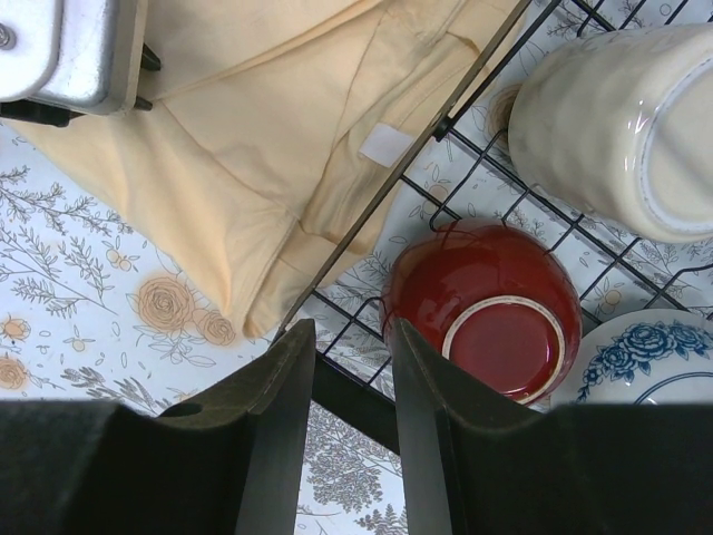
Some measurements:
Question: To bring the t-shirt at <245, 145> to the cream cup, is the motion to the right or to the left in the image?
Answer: Right.

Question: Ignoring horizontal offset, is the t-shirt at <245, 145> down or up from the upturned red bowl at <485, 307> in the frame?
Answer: Up.

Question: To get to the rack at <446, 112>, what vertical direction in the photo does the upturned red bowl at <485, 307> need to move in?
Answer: Up.

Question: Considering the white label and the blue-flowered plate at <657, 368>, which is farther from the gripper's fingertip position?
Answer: The blue-flowered plate.

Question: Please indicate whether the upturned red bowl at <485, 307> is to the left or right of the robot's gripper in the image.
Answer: Right.

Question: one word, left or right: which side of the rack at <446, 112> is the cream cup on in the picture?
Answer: Right.

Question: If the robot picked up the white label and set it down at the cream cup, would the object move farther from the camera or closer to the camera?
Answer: Closer.

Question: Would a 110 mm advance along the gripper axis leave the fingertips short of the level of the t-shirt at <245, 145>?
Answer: Yep.

